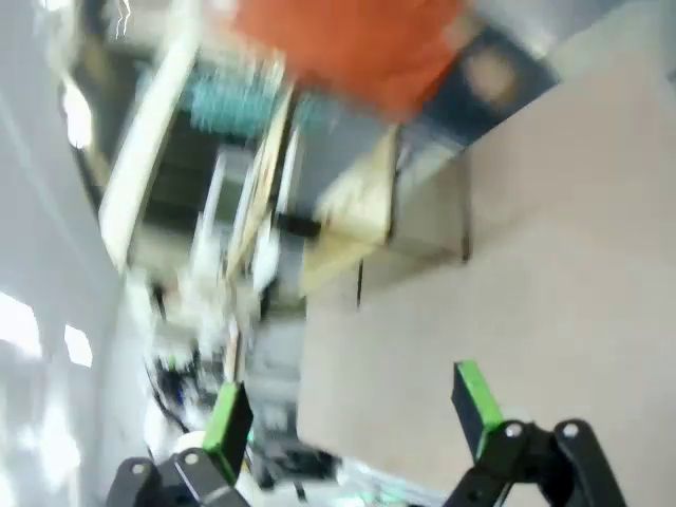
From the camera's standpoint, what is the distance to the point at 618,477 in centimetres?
27.3

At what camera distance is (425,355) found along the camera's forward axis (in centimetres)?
65.9

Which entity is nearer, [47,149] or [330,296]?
[330,296]

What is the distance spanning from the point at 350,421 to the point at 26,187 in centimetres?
253.8

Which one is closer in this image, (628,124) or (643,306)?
(643,306)

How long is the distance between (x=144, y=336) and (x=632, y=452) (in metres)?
6.105

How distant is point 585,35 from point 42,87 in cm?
291.1

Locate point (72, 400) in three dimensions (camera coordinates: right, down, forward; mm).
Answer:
(-3203, 1680, 3539)

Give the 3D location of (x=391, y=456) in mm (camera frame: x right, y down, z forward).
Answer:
(103, 383, 671)

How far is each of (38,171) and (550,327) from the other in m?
2.937

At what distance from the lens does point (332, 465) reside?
2.462 metres

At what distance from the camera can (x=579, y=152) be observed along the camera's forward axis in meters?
0.424

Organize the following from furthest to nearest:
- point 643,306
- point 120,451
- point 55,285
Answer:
1. point 120,451
2. point 55,285
3. point 643,306

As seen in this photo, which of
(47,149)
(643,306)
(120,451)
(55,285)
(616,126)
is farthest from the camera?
(120,451)

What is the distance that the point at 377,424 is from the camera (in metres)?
0.748

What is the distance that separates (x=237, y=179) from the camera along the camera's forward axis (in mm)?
599

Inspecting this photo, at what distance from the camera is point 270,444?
2.313 m

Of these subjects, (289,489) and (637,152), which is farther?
(289,489)

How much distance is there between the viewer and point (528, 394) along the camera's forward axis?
1.404 feet

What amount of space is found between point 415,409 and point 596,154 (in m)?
0.515

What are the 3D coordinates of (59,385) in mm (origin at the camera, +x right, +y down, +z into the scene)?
(-2974, 1320, 3107)

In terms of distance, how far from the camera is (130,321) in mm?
5241

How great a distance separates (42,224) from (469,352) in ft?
10.079
